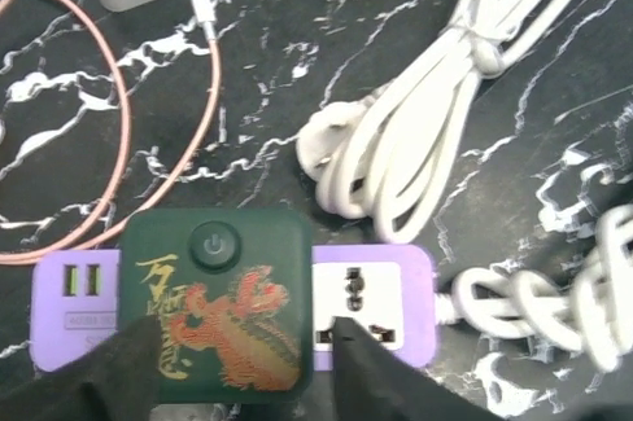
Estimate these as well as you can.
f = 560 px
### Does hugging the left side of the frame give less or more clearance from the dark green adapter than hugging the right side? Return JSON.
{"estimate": "less"}

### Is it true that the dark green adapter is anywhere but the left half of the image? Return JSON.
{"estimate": "no"}

